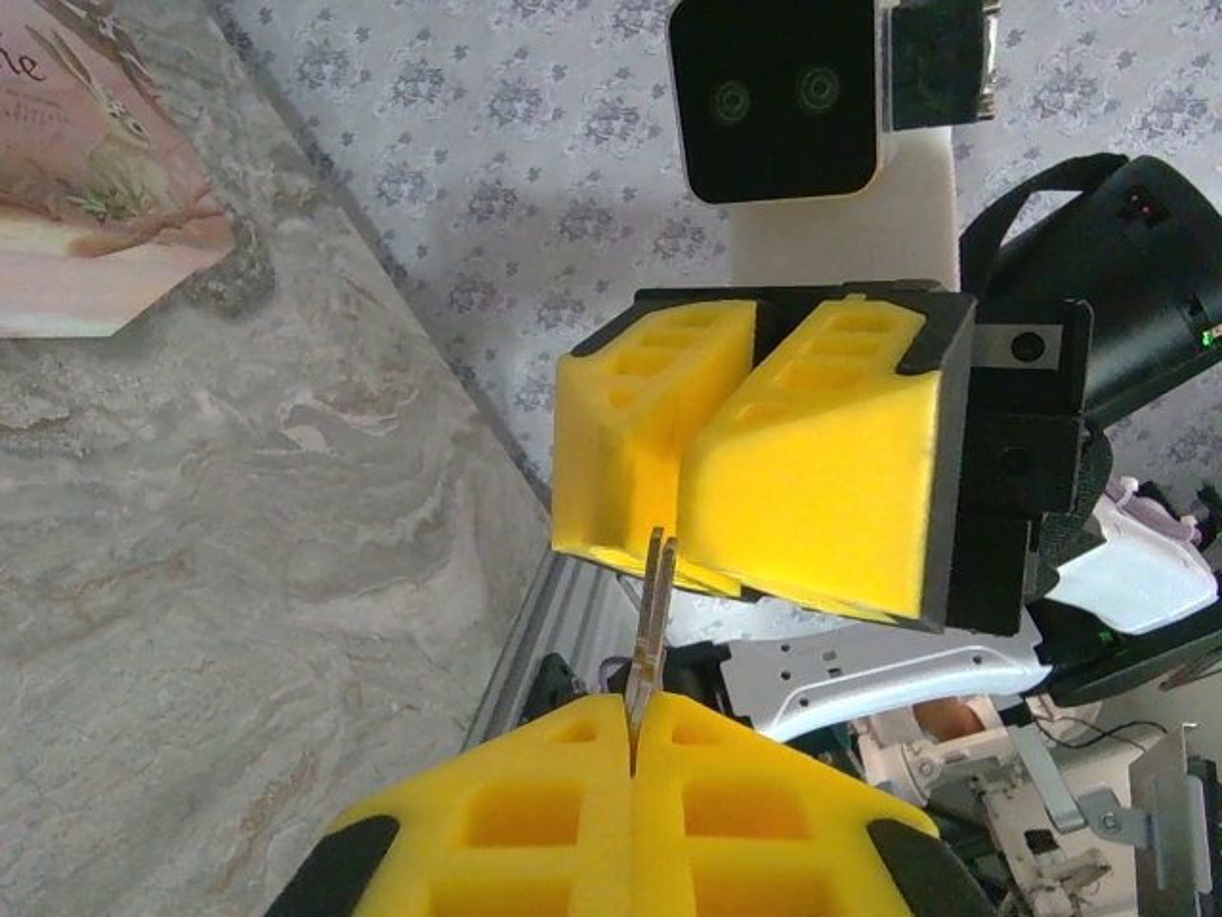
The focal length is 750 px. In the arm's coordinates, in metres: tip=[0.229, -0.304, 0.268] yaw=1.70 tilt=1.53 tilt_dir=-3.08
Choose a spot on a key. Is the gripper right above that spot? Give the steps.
Key: pixel (652, 612)
Going straight down, the gripper lands: left of the image
Error right in the image ≈ -0.012 m (measured parallel to the ground, though from here the point appears right of the landing spot)
Error up in the image ≈ 0.006 m
Image right, in the arm's axes = (cos(yaw), sin(yaw)) = (cos(1.70), sin(1.70)) = (-0.129, 0.992)
Image up, in the arm's axes = (-sin(yaw), cos(yaw)) = (-0.992, -0.129)
Move = error right × image right + error up × image up = -0.012 × (-0.129, 0.992) + 0.006 × (-0.992, -0.129) = (-0.004, -0.013) m
Goal = tip + move = (0.229, -0.304) + (-0.004, -0.013) = (0.225, -0.317) m
Distance to move = √((-0.004)² + (-0.013)²) = 0.014 m
Lined up (within 0.02 m)? 0.014 < 0.02, so yes
